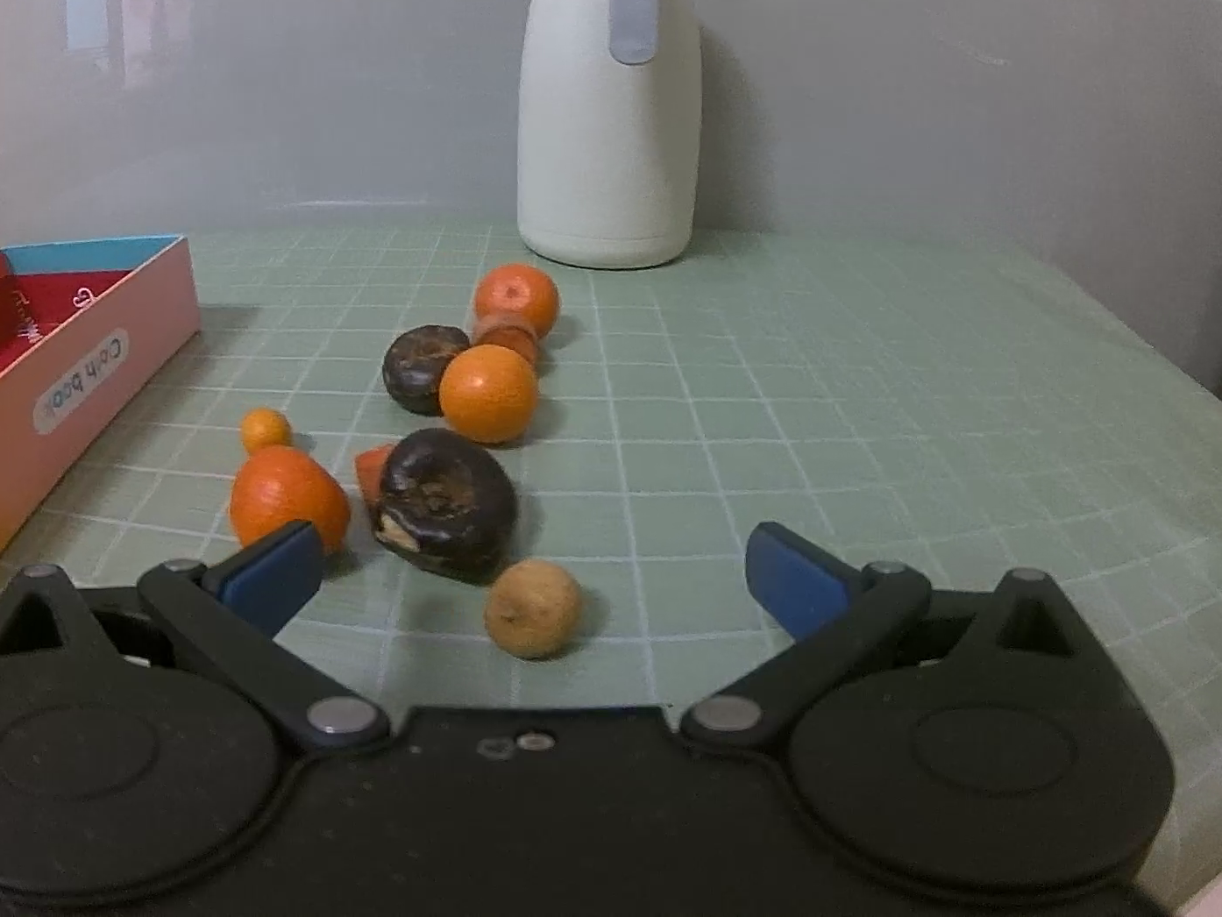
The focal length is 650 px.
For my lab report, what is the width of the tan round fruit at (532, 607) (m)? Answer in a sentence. Measured across, the tan round fruit at (532, 607) comes to 0.025 m.
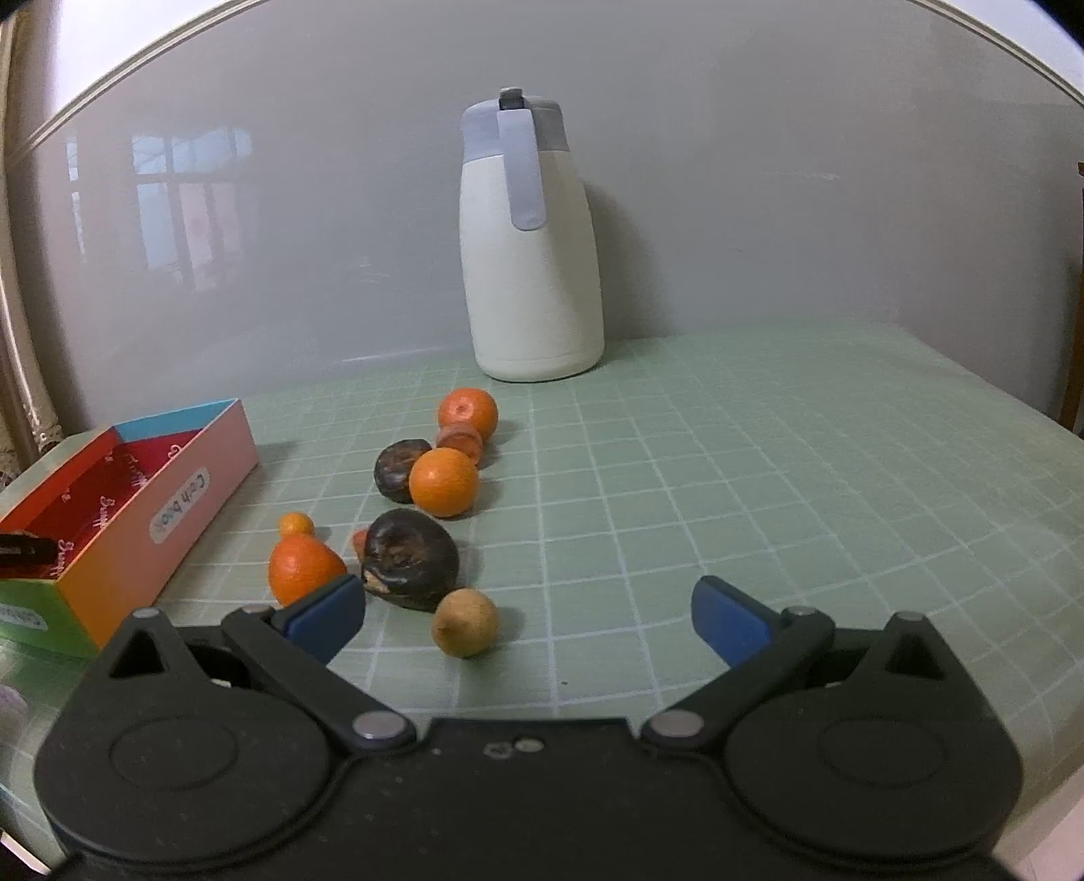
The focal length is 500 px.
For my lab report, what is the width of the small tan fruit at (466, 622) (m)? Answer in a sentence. Measured across, the small tan fruit at (466, 622) comes to 0.026 m.
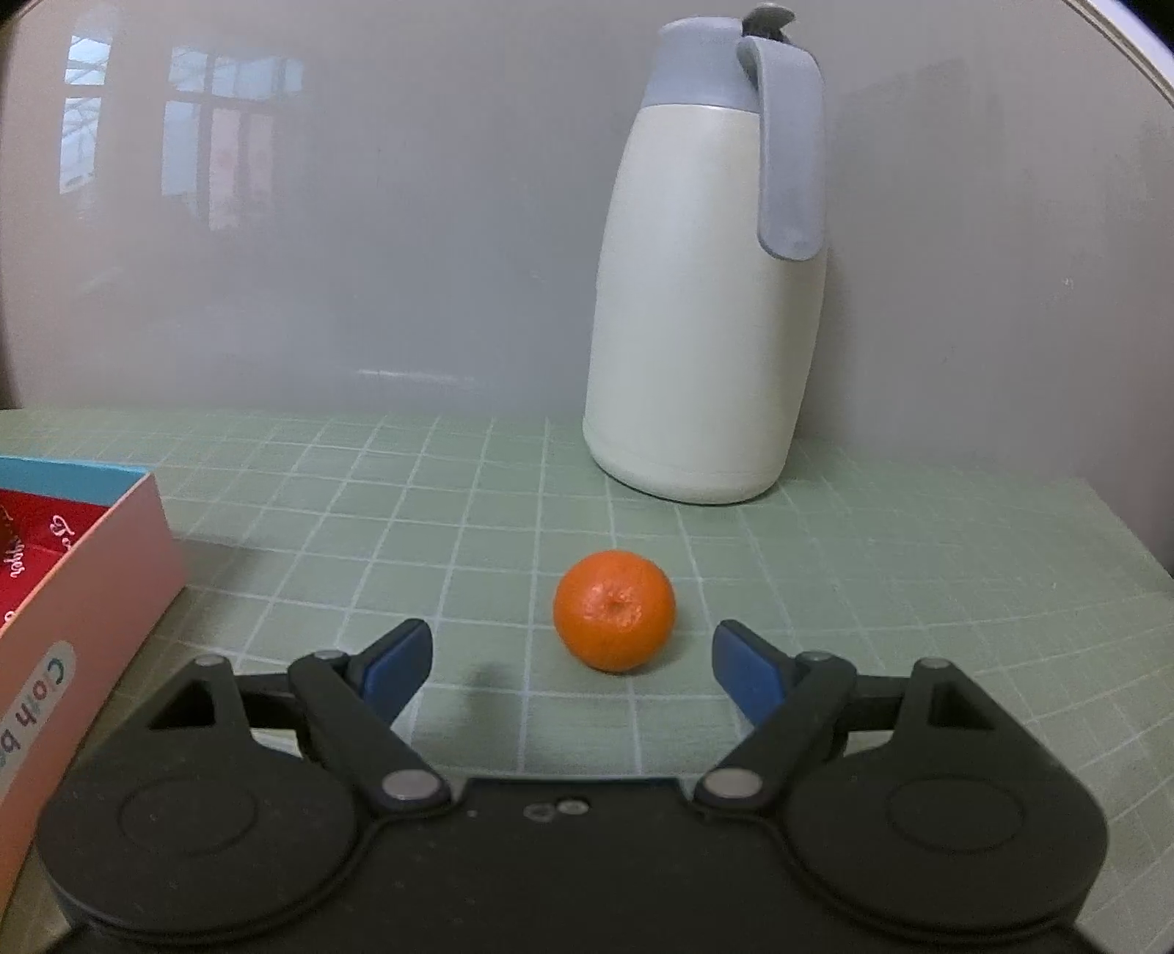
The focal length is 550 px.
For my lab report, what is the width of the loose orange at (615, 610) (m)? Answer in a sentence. Measured across, the loose orange at (615, 610) comes to 0.040 m.
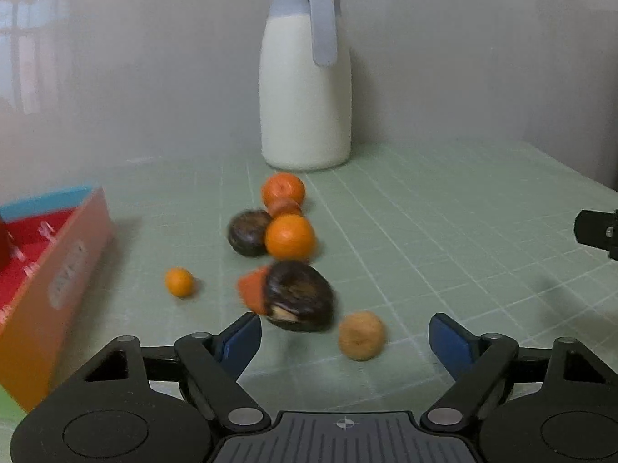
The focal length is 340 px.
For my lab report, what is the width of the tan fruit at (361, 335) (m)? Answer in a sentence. Measured across, the tan fruit at (361, 335) comes to 0.026 m.
